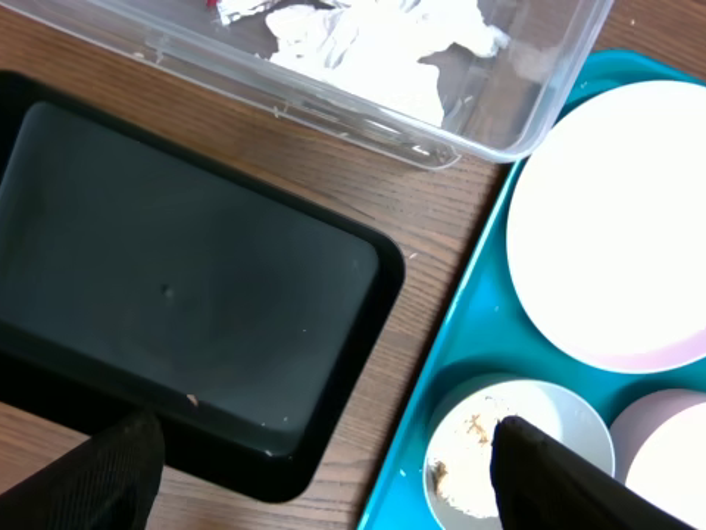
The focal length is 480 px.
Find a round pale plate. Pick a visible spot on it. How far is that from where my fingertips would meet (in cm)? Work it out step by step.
Where the fingertips would meet: pixel (325, 435), depth ≈ 9.5 cm
Round pale plate: pixel (653, 212), depth ≈ 31.8 cm
Ahead = object depth − fingertip depth = 31.8 − 9.5 = 22.3 cm
Right of the fingertips ≈ 21.9 cm
Down from the fingertips ≈ -7.0 cm
Straight-line distance = √(ahead² + right² + down²) = √(22.3² + 21.9² + (-7.0)²) = 32.0 cm
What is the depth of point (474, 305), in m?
0.328
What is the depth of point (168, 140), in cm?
30.5
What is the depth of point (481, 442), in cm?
32.4
